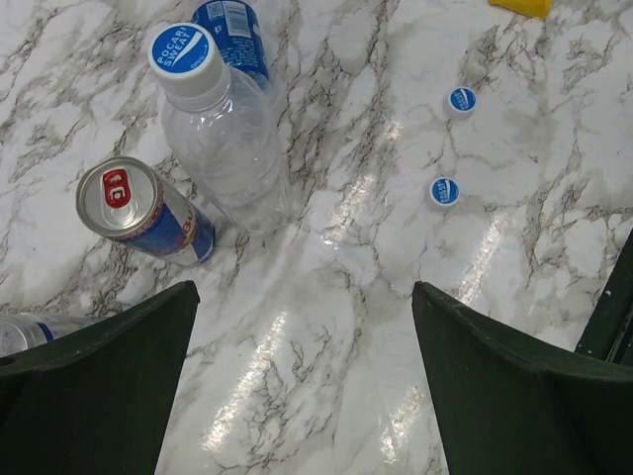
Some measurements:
Prompt: Coming at the cap located at x=192, y=73 from the side opposite the gripper: is that from the left or right in the image?
Response: left

Prompt: Would someone who claims the cap located at x=192, y=73 lies right of the image centre be mistaken?
Response: yes

